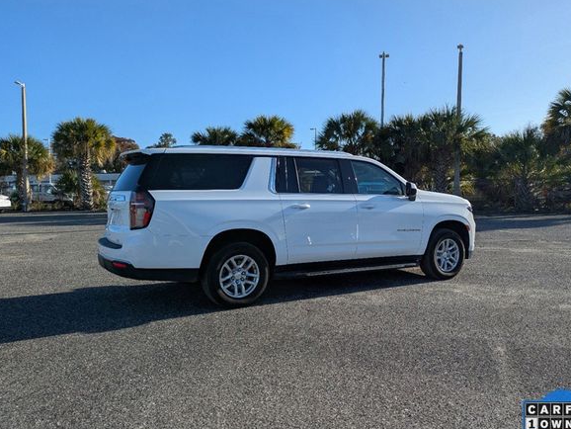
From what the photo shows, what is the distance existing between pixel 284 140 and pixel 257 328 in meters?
21.9

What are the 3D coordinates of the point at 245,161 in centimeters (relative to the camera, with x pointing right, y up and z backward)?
(-50, 66, -574)

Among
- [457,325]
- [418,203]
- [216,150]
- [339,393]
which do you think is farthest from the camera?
[418,203]

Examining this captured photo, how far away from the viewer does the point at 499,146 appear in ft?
71.8

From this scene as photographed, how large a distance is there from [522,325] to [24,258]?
9.02 m

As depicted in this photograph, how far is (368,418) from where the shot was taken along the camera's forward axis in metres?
2.91

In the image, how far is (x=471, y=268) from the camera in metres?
7.84

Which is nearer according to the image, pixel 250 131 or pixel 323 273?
pixel 323 273

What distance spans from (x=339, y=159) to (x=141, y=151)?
261 cm

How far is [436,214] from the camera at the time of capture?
6.79 metres

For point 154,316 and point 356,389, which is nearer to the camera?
point 356,389

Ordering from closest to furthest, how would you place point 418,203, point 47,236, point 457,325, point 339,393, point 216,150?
point 339,393
point 457,325
point 216,150
point 418,203
point 47,236

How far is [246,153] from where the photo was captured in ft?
18.9

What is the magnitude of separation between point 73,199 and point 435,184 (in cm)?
2147

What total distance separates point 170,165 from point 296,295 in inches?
93.0

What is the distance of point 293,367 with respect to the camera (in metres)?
3.73

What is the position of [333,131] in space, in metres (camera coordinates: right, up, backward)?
(2.65, 4.56, -25.43)

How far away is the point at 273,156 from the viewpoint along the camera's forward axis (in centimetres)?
593

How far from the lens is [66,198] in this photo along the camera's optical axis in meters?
28.9

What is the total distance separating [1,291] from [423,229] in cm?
607

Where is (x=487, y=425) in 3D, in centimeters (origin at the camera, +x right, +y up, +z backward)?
(122, -128, -276)

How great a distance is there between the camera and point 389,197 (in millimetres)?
6516
